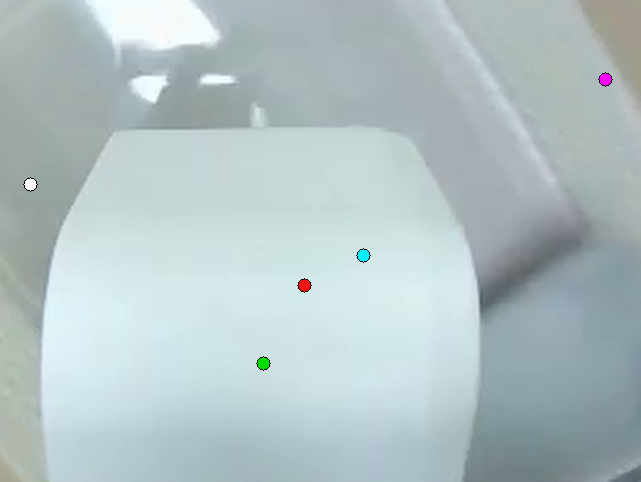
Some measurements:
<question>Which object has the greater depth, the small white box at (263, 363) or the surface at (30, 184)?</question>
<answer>The surface at (30, 184).</answer>
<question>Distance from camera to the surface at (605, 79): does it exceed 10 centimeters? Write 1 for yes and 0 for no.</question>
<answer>1</answer>
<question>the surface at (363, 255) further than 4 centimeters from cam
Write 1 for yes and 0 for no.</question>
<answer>1</answer>
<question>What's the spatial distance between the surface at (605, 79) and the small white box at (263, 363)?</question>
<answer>19.4 centimeters.</answer>
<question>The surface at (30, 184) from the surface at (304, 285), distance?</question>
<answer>23.9 centimeters.</answer>
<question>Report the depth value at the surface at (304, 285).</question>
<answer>8.7 centimeters.</answer>
